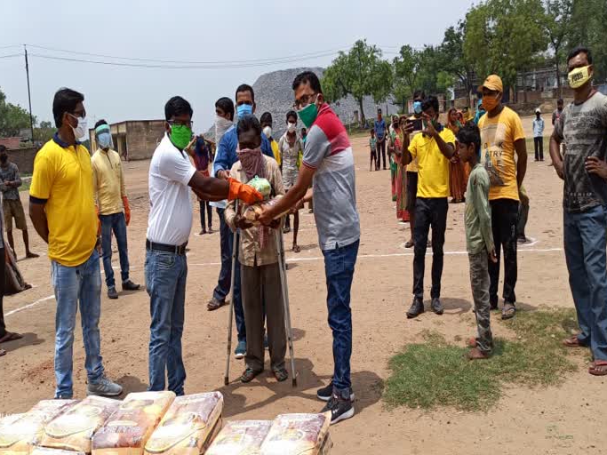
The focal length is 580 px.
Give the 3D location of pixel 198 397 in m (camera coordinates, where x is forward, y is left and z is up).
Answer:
(2.99, 0.55, -0.89)

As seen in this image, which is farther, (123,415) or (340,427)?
(340,427)

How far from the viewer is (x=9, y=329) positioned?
732cm

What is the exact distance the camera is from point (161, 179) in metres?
4.33

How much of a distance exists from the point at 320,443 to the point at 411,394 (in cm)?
225

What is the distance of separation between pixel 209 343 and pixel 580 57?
4.55 meters

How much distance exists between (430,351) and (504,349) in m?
0.68

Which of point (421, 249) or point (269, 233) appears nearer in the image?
point (269, 233)

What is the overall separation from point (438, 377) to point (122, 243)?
17.1 ft

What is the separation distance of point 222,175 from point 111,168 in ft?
10.7

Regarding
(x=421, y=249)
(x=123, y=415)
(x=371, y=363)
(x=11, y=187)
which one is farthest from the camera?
(x=11, y=187)

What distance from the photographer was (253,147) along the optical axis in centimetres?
527

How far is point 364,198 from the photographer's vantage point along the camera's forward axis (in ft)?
55.4

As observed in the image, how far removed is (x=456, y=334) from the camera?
5.94m

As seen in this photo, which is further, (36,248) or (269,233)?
(36,248)

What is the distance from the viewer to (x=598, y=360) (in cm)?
492

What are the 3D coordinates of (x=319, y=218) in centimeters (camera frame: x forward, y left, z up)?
(452, -12, 7)

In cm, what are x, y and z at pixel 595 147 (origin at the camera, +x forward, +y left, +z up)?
(501, -250, 68)

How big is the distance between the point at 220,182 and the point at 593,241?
10.6 ft

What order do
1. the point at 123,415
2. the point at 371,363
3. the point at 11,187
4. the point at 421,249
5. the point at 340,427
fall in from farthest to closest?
the point at 11,187, the point at 421,249, the point at 371,363, the point at 340,427, the point at 123,415

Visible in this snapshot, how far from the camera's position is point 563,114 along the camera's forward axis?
5.35 metres

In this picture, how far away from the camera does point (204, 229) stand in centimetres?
1345

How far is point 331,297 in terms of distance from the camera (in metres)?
4.53
